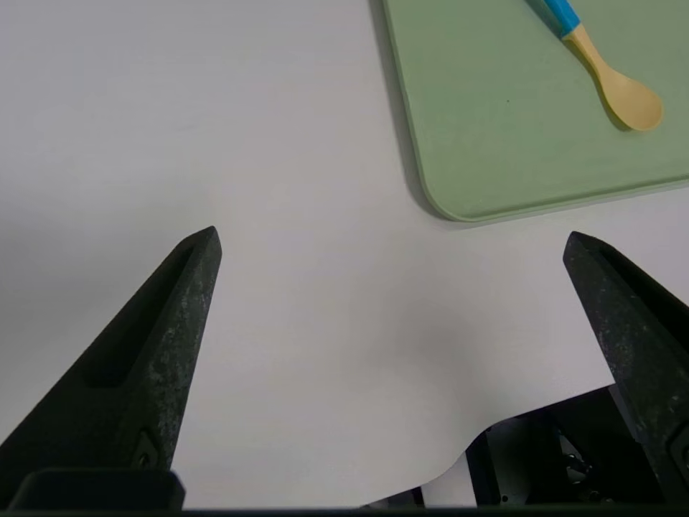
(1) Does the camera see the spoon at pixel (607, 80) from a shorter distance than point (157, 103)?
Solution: Nope.
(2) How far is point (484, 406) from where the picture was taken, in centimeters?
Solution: 32.0 cm.
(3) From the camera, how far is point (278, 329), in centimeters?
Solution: 29.5 cm.
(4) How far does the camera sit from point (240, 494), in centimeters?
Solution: 28.0 cm.
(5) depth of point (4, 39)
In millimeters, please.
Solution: 277 mm.
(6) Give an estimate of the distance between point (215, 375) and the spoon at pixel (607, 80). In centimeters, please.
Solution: 36.8 cm.
